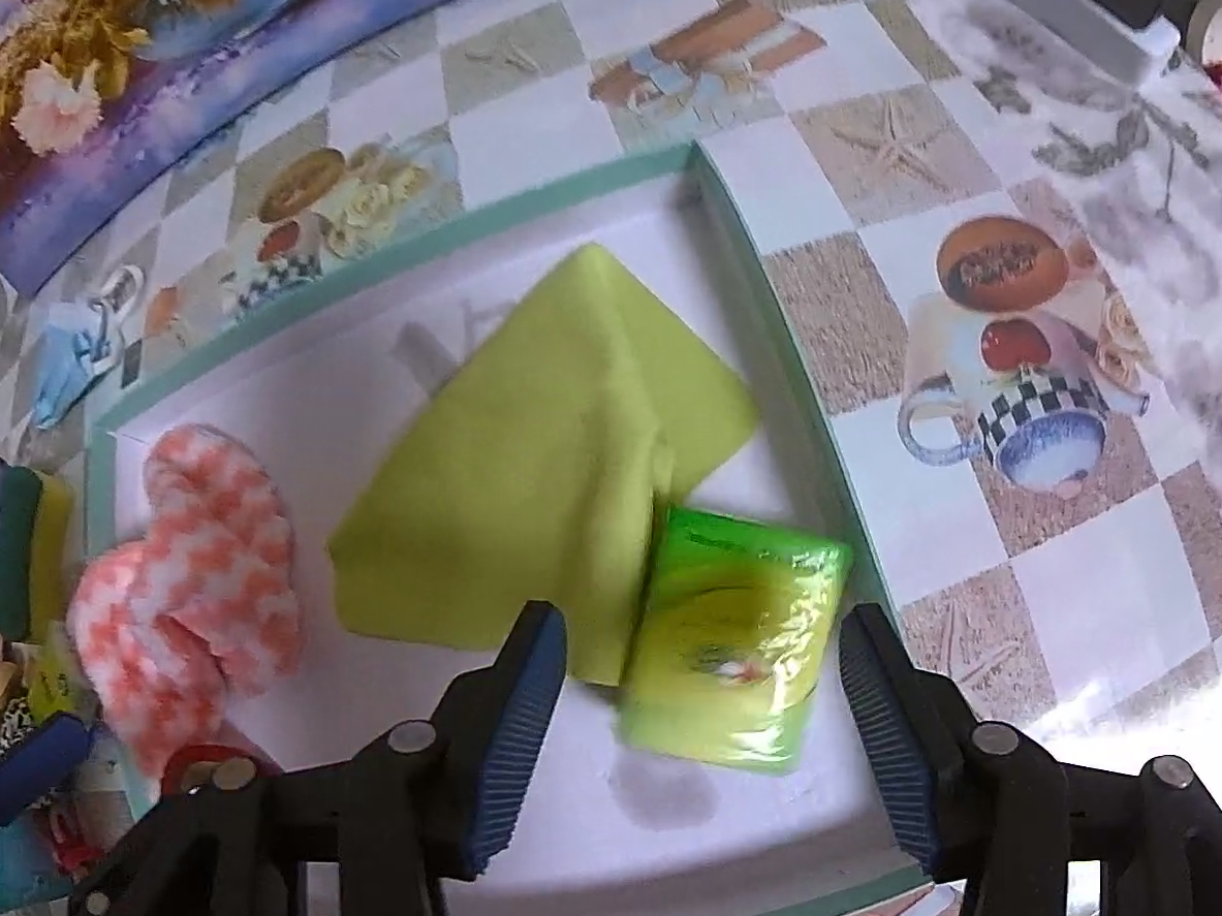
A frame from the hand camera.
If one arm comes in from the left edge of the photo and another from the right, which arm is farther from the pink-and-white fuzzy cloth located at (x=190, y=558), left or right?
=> right
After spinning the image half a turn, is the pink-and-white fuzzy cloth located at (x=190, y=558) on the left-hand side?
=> no
